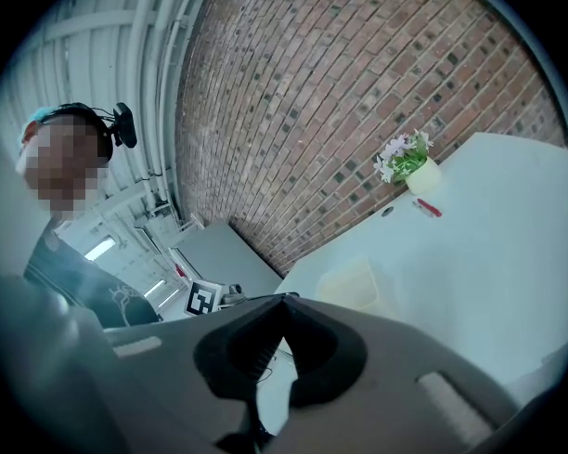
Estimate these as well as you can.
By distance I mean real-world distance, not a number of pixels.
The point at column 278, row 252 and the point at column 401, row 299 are 39.8 inches apart.
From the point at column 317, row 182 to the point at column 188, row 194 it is 68.9 inches.
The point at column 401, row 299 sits 7.8 inches from the camera.
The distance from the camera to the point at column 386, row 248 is 13.5 inches.
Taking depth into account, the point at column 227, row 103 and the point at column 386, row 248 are 42.5 inches apart.
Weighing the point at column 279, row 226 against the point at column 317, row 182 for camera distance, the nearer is the point at column 317, row 182.
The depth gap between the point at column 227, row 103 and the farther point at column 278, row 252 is 20.3 inches.
